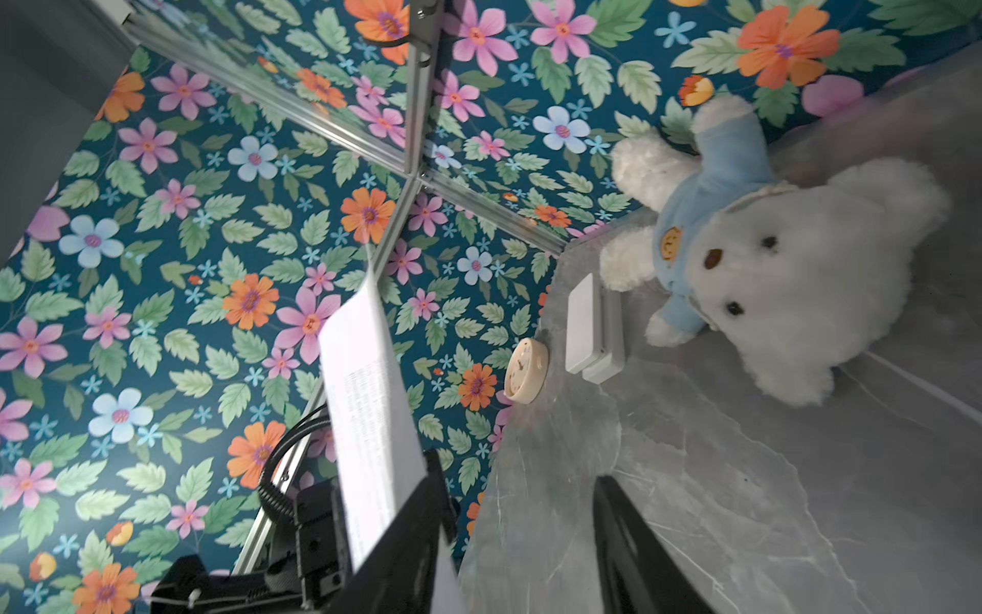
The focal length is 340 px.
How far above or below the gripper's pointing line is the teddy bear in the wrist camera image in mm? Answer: Up: 4 mm.
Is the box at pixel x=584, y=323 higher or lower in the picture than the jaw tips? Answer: Higher.
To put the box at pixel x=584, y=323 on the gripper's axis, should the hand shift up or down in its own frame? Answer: Down.
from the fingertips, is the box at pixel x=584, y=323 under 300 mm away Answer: No.
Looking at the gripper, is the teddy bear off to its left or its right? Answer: Right.
